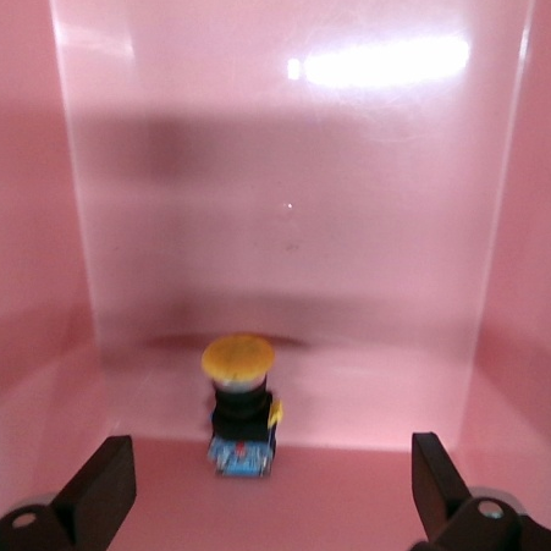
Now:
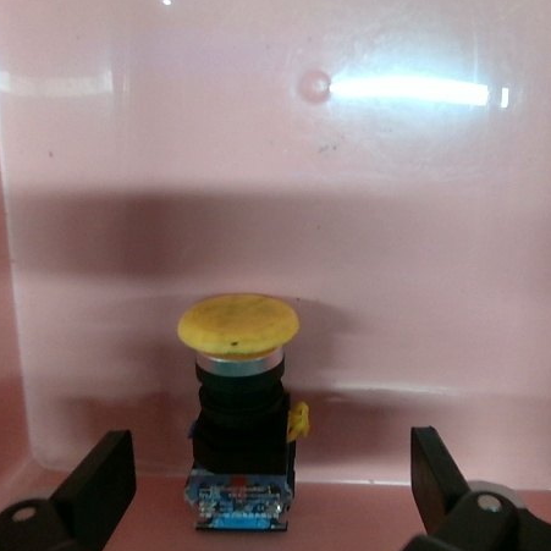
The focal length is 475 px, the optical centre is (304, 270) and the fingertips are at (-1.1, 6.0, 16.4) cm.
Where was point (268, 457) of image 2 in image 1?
[257, 434]
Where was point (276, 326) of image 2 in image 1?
[260, 363]
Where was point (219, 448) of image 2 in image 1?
[227, 428]
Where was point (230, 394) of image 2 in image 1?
[233, 401]
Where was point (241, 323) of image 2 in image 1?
[239, 361]
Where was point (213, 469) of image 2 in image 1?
[224, 438]
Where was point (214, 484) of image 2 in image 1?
[225, 448]
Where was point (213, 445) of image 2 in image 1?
[223, 426]
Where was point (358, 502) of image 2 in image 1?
[316, 458]
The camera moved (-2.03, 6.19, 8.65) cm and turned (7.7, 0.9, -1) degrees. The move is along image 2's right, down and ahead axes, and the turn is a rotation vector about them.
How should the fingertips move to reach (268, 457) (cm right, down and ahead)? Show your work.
In image 1: (257, 434)
Lens distortion: small
Corrected for the turn = (257, 434) rotated by (-7.7, -0.9, 1) degrees = (243, 509)
Disparity in y = 509 - 457 = 52 px
Pixels from centre = 509 - 270 = 239 px
Depth = (focal length * move down - pixels from centre * move ahead) / disparity = (475 * 6.19 - 239 * 8.65) / 52 = (2940.25 - 2067.35) / 52 = 872.9 / 52 = 16.8 cm
Right of the camera = (x - centre x) * depth / focal length = (268 - 304) * 16.8 / 475 = -1.3 cm
Down from the camera = (y - centre y) * depth / focal length = (457 - 270) * 16.8 / 475 = 6.6 cm
From the fingertips = (right, down, depth) - fingertips = (-1.3, 6.6, 16.8) - (-1.1, 6.0, 16.4) = (-0.2, 0.6, 0.4) cm
Would closing now pinch that exact spot? yes
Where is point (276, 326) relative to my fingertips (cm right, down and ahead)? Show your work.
In image 1: (260, 363)
Lens distortion: small
Corrected for the turn = (260, 363) rotated by (-7.7, -0.9, 1) degrees = (248, 431)
Disparity in y = 431 - 326 = 105 px
Pixels from centre = 431 - 270 = 161 px
Depth = (focal length * move down - pixels from centre * move ahead) / disparity = (475 * 6.19 - 161 * 8.65) / 105 = (2940.25 - 1392.65) / 105 = 1547.6 / 105 = 14.7 cm
Right of the camera = (x - centre x) * depth / focal length = (276 - 304) * 14.7 / 475 = -0.9 cm
Down from the camera = (y - centre y) * depth / focal length = (326 - 270) * 14.7 / 475 = 1.7 cm
From the fingertips = (right, down, depth) - fingertips = (-0.9, 1.7, 14.7) - (-1.1, 6.0, 16.4) = (0.2, -4.3, -1.7) cm
Would closing now pinch that exact spot? no
